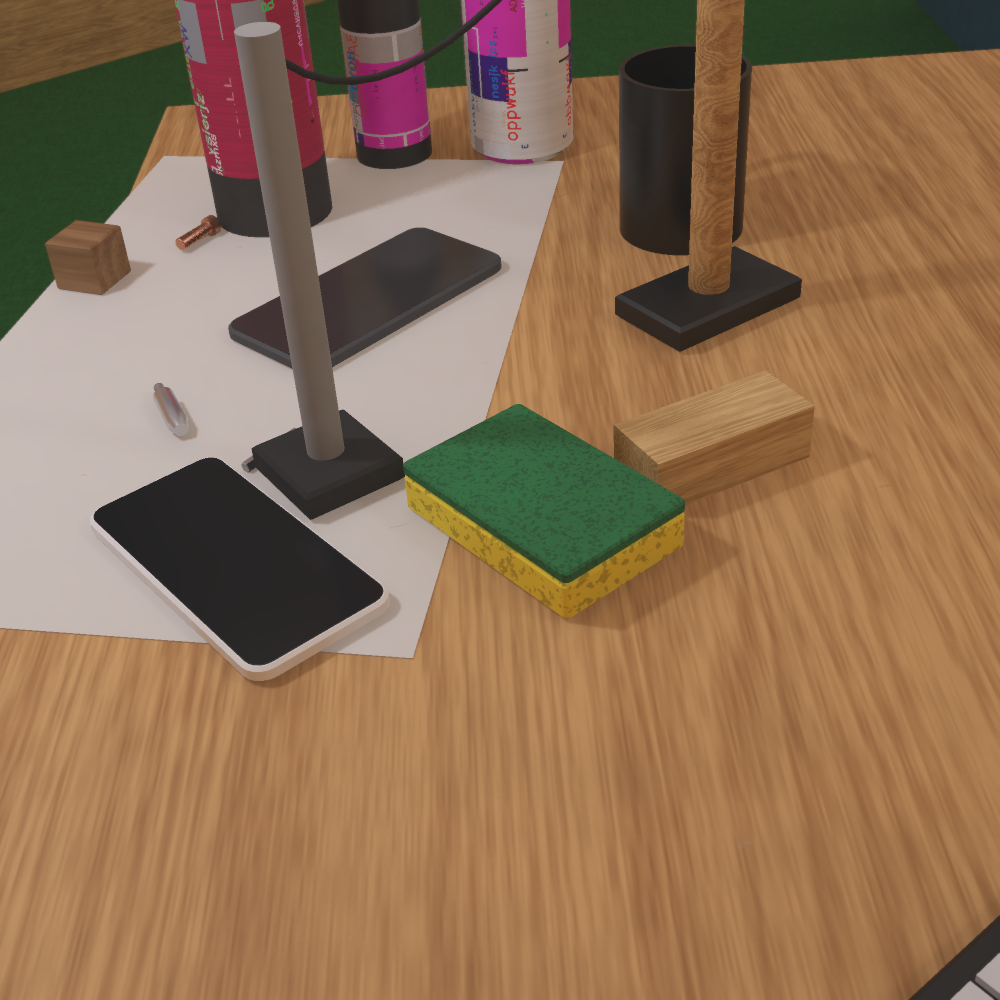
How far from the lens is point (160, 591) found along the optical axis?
0.578 metres

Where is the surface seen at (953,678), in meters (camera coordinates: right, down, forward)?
(0.175, 0.069, 0.520)

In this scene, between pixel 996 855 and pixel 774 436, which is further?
pixel 774 436

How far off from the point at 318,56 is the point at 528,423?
2950mm

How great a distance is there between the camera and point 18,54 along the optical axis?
3.248 meters

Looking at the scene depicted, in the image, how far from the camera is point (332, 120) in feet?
3.345

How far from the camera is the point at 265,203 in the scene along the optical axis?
1.836ft

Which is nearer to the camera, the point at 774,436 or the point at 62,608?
the point at 62,608

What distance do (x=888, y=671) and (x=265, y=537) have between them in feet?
0.890

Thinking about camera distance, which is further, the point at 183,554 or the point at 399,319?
the point at 399,319

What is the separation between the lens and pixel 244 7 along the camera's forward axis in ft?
2.549

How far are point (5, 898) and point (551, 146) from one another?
632 mm

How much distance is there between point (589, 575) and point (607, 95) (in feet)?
1.927

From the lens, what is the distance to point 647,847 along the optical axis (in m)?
0.464

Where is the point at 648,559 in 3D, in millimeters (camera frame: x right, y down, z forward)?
(63, 25, 576)

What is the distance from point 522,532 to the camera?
0.564 m

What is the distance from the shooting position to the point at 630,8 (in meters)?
3.505
